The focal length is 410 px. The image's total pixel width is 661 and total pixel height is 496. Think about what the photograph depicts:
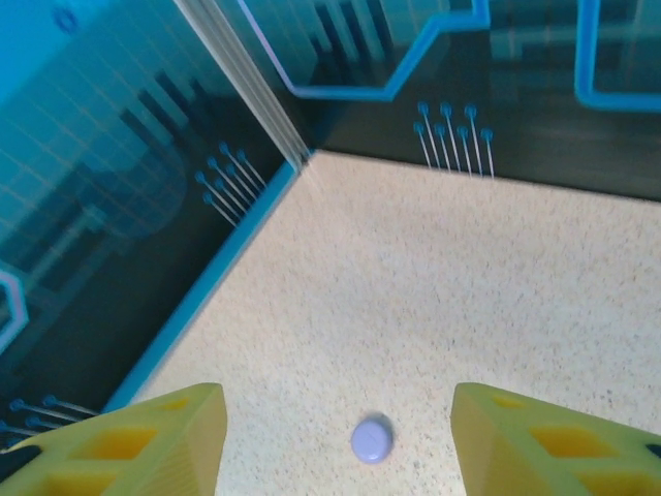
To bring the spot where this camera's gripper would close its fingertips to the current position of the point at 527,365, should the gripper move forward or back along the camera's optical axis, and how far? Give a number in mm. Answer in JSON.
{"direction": "forward", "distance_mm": 375}

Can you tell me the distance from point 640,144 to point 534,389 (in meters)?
0.306

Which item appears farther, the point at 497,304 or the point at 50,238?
the point at 50,238

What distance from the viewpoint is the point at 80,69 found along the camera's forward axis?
57.0cm

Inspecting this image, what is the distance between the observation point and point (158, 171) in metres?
0.693

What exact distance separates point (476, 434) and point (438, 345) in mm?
467

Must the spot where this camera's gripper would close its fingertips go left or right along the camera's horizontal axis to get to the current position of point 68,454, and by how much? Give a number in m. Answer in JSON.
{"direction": "left", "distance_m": 0.042}

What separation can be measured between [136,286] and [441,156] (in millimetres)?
575

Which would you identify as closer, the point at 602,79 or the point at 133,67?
the point at 602,79

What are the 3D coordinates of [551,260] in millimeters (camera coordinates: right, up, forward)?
(285, -11, 523)

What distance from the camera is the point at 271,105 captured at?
79.8 centimetres

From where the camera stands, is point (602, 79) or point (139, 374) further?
point (139, 374)

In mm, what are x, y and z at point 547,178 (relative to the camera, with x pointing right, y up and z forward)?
(310, 106, 576)

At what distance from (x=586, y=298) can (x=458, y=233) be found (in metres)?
0.190

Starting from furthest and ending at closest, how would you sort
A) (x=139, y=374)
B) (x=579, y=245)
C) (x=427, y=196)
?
(x=139, y=374) → (x=427, y=196) → (x=579, y=245)

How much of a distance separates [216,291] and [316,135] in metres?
0.368

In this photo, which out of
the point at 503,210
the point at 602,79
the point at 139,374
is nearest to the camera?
the point at 602,79

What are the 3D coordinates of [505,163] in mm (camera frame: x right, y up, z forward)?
(258, 131, 599)

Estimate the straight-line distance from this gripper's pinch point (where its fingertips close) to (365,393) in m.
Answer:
0.466

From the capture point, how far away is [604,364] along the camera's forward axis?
436 millimetres

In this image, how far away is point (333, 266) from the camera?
67.2 centimetres

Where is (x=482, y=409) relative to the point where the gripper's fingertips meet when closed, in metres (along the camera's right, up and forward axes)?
(0.027, 0.005, -0.018)

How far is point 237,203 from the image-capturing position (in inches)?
32.81

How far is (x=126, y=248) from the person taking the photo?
68.6 cm

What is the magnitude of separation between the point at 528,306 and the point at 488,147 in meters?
0.240

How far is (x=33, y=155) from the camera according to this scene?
0.556 metres

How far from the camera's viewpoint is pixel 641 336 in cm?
43.6
